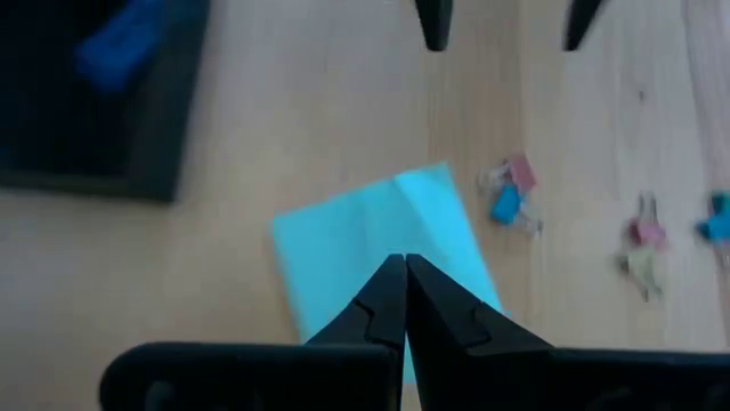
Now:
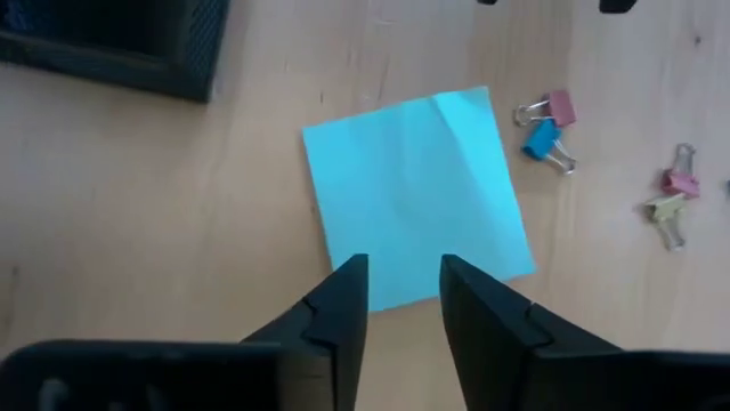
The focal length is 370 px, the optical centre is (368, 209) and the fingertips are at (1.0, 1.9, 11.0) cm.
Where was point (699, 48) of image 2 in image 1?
[644, 103]
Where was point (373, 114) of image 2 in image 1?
[337, 199]
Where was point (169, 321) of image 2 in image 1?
out of view
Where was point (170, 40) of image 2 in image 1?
[128, 160]
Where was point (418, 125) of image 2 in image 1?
[381, 204]
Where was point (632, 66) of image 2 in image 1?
[584, 126]
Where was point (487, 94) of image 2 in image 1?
[447, 168]
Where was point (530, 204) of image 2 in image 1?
[502, 270]
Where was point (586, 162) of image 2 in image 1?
[553, 222]
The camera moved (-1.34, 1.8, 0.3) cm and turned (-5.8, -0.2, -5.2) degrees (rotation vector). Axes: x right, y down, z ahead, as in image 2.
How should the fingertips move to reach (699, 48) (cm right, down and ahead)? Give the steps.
Match in image 1: (644, 103)
Lens distortion: small
Corrected for the turn = (644, 103) rotated by (5.8, 0.2, 5.2) degrees = (665, 88)
Parallax in y = 88 − 48 = 40 px
Pixels from centre = 88 − 209 = -121 px
Depth = (focal length × move down − pixels from centre × move ahead) / parallax = (370 × 1.8 − (-121) × 0.3) / 40 = (666 − (-36.3)) / 40 = 702.3 / 40 = 17.6 cm
Right of the camera ≈ 16.0 cm
Down from the camera ≈ -7.8 cm
Offset = (right, down, depth) − fingertips = (16.0, -7.8, 17.6) − (1.0, 1.9, 11.0) = (15.0, -9.7, 6.6) cm
If I closed now, would that point be between the fingertips? no
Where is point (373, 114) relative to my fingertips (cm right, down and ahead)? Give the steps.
Match in image 1: (337, 199)
Lens distortion: small
Corrected for the turn = (337, 199) rotated by (5.8, 0.2, 5.2) degrees = (341, 159)
Parallax in y = 159 − 114 = 45 px
Pixels from centre = 159 − 209 = -50 px
Depth = (focal length × move down − pixels from centre × move ahead) / parallax = (370 × 1.8 − (-50) × 0.3) / 45 = (666 − (-15)) / 45 = 681 / 45 = 15.1 cm
Right of the camera = (x − centre x) × depth / focal length = (373 − 368) × 15.1 / 370 = 0.2 cm
Down from the camera = (y − centre y) × depth / focal length = (114 − 209) × 15.1 / 370 = -3.9 cm
Offset = (right, down, depth) − fingertips = (0.2, -3.9, 15.1) − (1.0, 1.9, 11.0) = (-0.8, -5.8, 4.1) cm
If I closed now, would that point be between the fingertips? no
